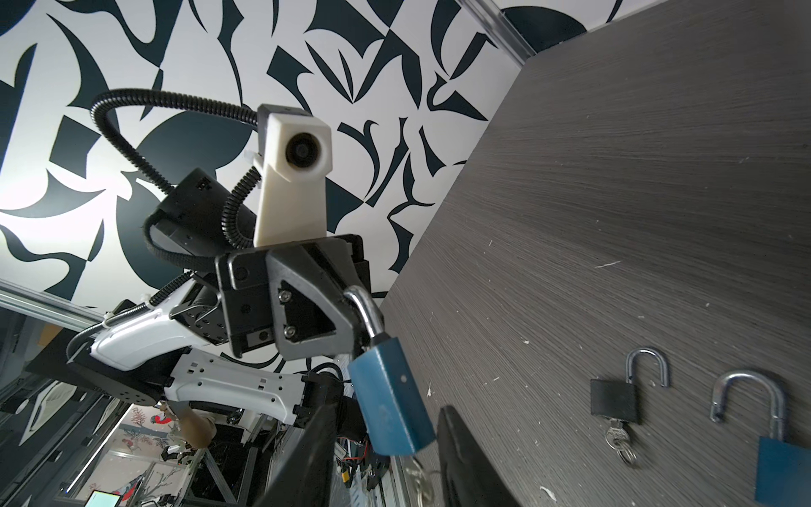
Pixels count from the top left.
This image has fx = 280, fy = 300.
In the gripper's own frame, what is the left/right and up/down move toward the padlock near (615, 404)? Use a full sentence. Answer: To line the gripper up with the padlock near (615, 404) in its own frame, it should move 19.0 cm right and 11.9 cm down.
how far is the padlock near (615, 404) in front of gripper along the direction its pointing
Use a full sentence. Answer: In the gripper's forward direction, the gap from the tips to the padlock near (615, 404) measures 9.3 cm.
